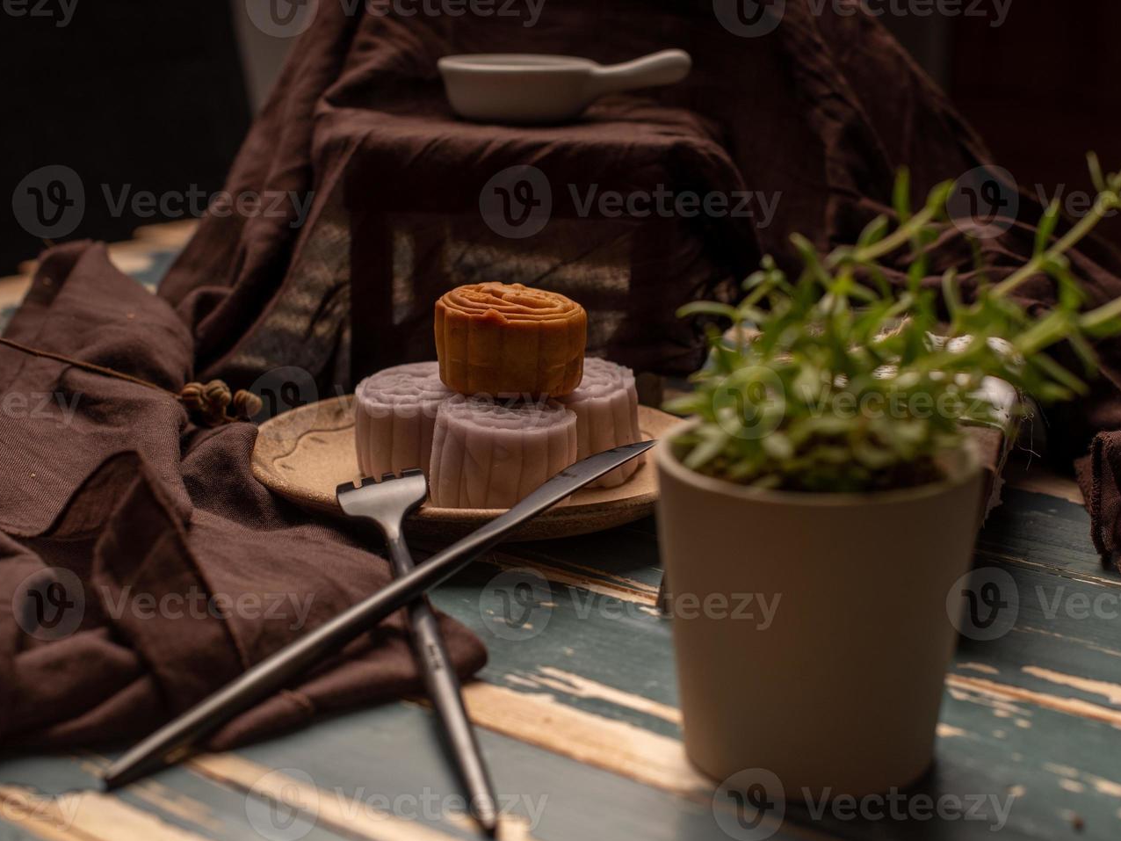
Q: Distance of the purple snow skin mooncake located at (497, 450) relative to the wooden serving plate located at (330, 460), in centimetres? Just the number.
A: 10.7
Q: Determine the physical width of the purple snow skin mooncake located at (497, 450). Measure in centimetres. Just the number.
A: 5.6
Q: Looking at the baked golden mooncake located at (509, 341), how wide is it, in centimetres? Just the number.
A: 5.7
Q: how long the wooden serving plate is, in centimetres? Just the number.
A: 16.0
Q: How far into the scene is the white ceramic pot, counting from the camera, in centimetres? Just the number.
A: 52.6
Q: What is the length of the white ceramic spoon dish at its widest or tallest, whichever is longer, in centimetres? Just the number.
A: 11.4
